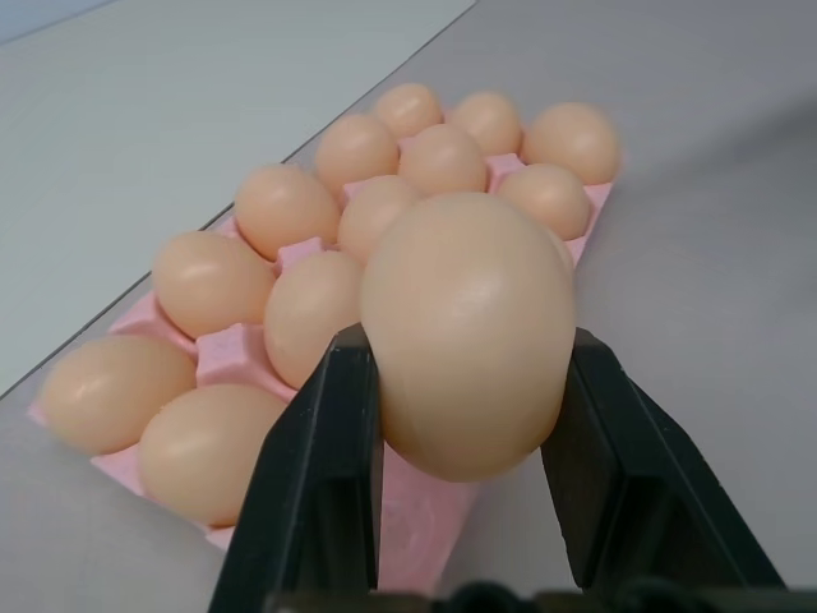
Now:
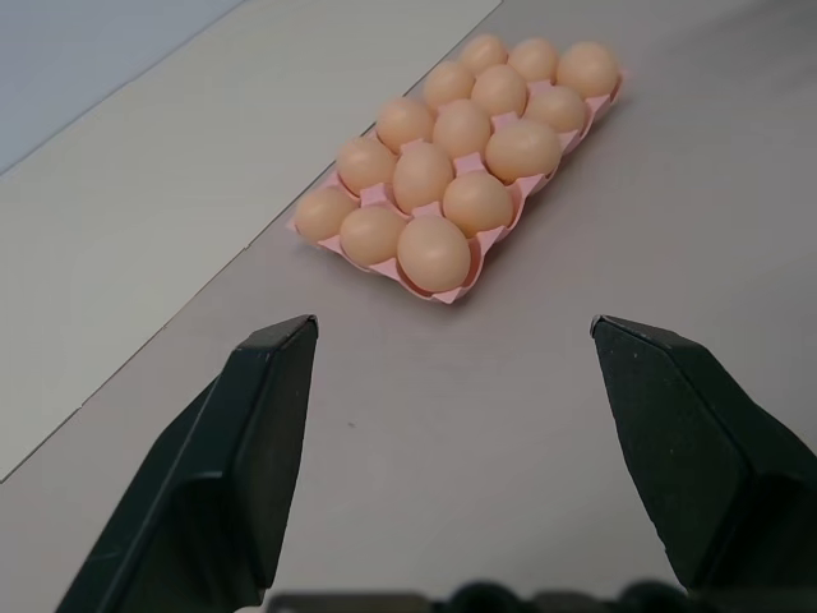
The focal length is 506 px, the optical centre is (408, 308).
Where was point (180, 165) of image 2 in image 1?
out of view
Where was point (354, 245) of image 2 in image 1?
[173, 481]
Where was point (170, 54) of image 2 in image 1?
out of view
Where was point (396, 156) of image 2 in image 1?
[272, 267]
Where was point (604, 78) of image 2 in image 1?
[603, 157]
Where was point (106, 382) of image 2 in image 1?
out of view
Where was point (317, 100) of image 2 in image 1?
[146, 163]
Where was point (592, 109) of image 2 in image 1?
[596, 203]
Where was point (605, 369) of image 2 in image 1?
on the gripper
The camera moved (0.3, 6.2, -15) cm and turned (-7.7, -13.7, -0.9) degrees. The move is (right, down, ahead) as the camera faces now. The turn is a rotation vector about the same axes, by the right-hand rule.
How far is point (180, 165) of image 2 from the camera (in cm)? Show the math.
In image 1: out of view, so can't triangulate
Estimated depth ≈ 45.2 cm
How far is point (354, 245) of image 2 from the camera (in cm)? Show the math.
In image 1: (173, 481)
Lens distortion: small
Corrected for the turn = (173, 481) rotated by (7.7, 13.7, 0.9) degrees = (311, 396)
Disparity in y = 396 - 245 = 151 px
Pixels from centre = 396 - 308 = 88 px
Depth = (focal length * move down - pixels from centre * move ahead) / disparity = (506 * 6.2 - 88 * (-15)) / 151 = (3137.2 - (-1320)) / 151 = 4457.2 / 151 = 29.5 cm
